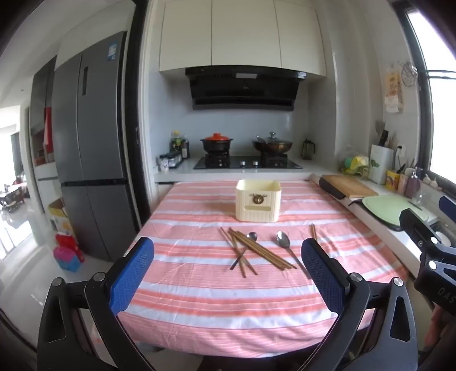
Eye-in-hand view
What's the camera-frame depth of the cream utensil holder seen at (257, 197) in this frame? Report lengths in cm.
Approx. 61 cm
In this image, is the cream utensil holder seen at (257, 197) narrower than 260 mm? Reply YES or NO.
YES
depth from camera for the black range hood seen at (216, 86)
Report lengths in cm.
Approx. 123 cm
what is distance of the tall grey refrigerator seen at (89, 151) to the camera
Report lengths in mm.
Approx. 944 mm
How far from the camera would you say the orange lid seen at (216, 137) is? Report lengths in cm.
Approx. 127 cm
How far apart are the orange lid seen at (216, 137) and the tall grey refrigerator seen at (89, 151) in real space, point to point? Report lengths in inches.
Approx. 38 in
